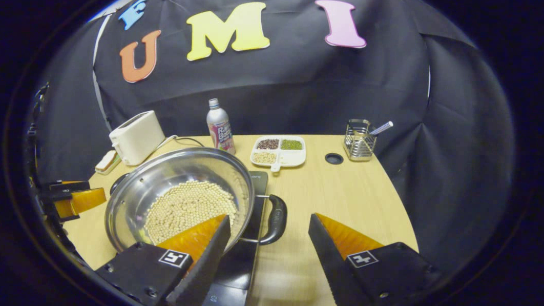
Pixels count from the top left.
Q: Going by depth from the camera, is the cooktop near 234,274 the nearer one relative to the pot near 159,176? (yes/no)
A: yes
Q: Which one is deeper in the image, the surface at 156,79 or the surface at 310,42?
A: surface at 156,79
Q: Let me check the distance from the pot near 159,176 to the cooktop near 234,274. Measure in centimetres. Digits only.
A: 25.5
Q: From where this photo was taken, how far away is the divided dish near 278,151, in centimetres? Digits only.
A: 46.9
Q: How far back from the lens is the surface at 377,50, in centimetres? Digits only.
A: 41.7
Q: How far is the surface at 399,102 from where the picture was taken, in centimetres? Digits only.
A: 50.7
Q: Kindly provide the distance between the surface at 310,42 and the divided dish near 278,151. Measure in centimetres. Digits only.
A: 47.6
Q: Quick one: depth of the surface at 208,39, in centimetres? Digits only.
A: 48.7
